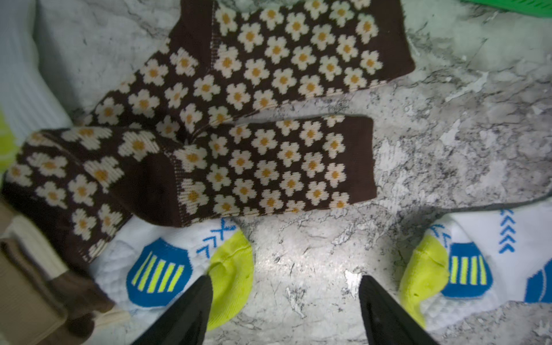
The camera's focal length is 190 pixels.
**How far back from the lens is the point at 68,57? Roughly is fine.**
153 millimeters

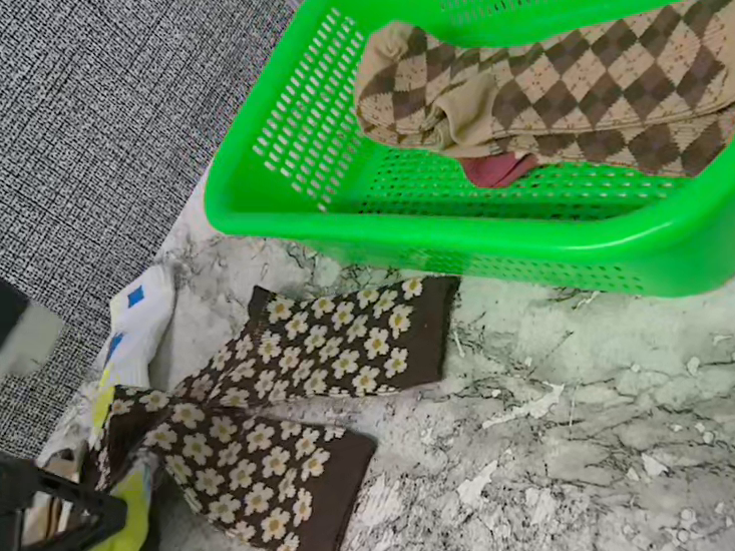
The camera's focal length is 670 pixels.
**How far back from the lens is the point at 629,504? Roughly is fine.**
281 millimeters

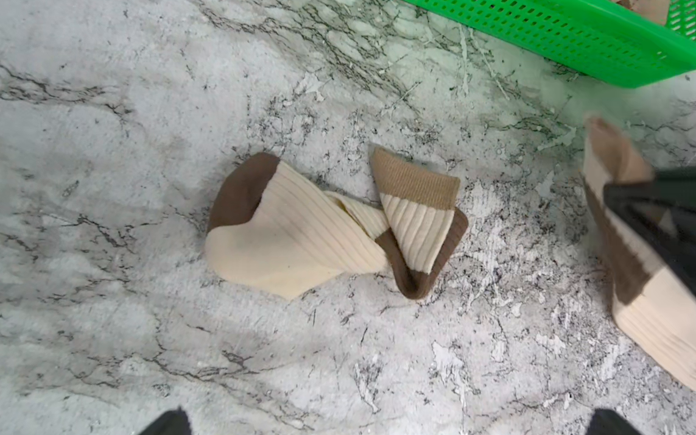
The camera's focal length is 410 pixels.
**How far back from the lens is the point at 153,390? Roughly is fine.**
240 millimeters

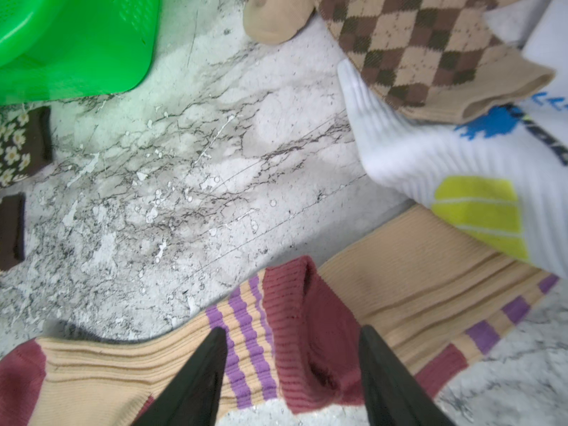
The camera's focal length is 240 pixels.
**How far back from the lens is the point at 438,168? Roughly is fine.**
125 millimeters

